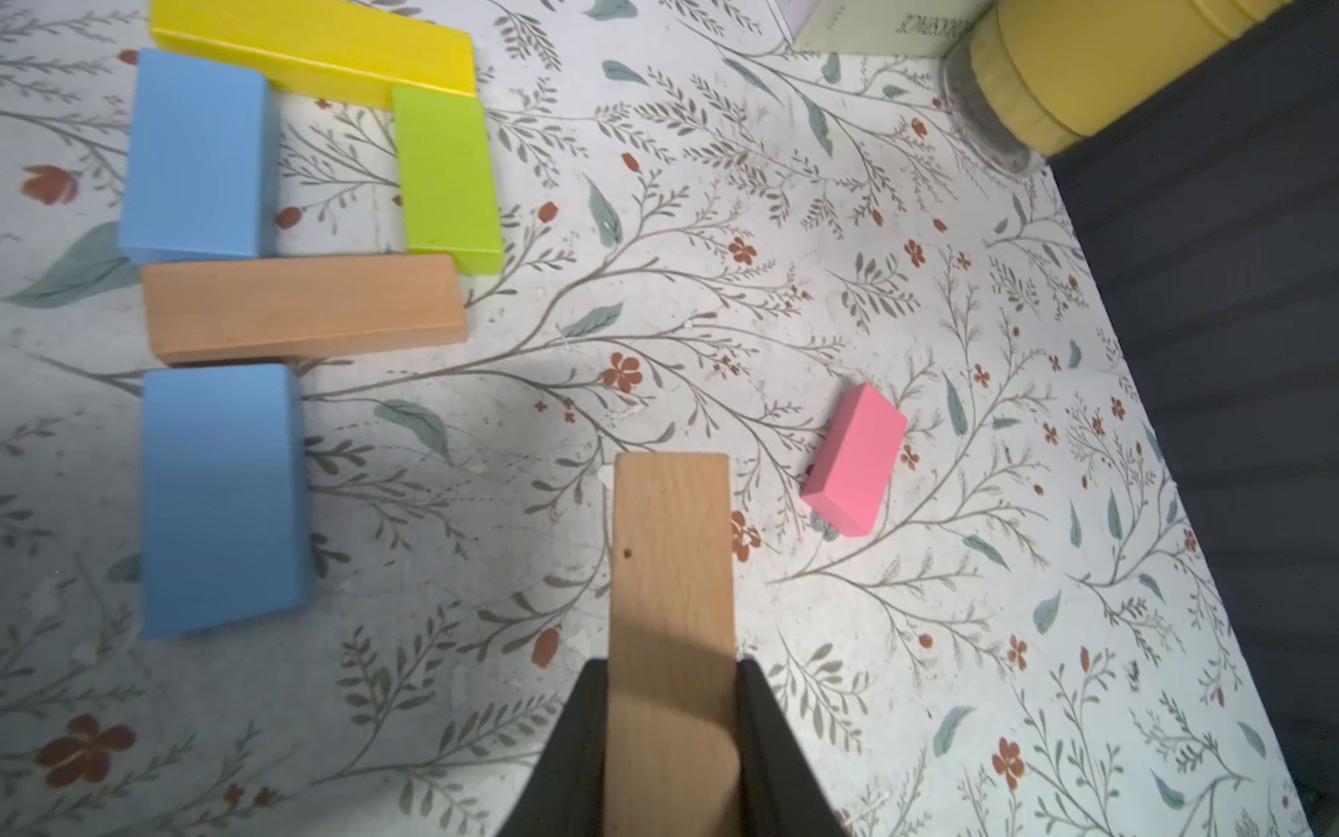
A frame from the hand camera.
- Relative position in the image: is the pink block located at (844, 492) right or left of the plain tan block located at (328, 306)?
- right
- If someone slid the light blue block located at (225, 472) over to the pale green box located at (448, 193), would it travel up or down in the frame?
- up
- Which way across the photo must the pink block located at (844, 492) be dragged so that it reaches the yellow block located at (337, 50)? Answer right or left.
- left
- Is the pale green box located at (448, 193) thinner than 3 inches across? Write 1 for yes and 0 for no.
- 1
- To end up at the light blue block located at (225, 472), does the pink block located at (844, 492) have to move farther from the camera or closer to it?
- closer
- Compared to the pale green box located at (448, 193), is the light blue block located at (225, 472) more to the left or to the right in this photo?
- left
- relative to the yellow block located at (337, 50), is the pink block located at (844, 492) down or up in the photo
- down
